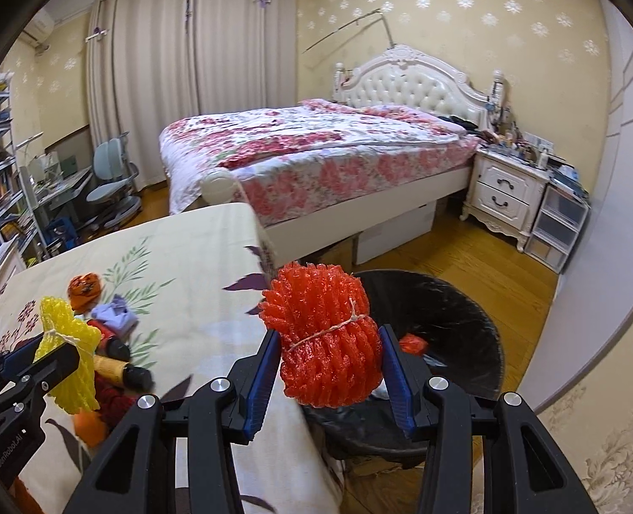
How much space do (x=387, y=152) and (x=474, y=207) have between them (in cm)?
102.4

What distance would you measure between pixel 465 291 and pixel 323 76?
3.01 meters

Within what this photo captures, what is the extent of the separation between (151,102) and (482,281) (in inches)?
126.67

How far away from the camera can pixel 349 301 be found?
0.352ft

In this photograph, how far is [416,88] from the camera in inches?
71.74

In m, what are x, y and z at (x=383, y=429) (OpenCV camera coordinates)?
(0.070, 0.184, 0.226)

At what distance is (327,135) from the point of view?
898 mm

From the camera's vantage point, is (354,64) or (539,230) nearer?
(539,230)

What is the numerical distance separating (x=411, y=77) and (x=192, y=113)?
2227 millimetres

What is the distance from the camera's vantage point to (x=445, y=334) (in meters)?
0.35

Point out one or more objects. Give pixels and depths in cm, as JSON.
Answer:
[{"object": "black-lined trash bin", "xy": [460, 316], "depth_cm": 32.8}, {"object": "red wrapper", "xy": [413, 343], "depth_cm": 35.1}]

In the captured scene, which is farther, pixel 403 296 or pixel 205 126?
pixel 205 126

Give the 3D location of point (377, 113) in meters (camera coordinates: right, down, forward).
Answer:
(0.456, -1.115, 1.741)

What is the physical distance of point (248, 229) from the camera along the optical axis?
0.36 metres

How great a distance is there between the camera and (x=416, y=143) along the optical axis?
1054 millimetres

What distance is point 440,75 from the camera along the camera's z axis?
5.236ft

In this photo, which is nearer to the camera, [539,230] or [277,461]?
[277,461]

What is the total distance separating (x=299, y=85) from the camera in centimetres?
285.6
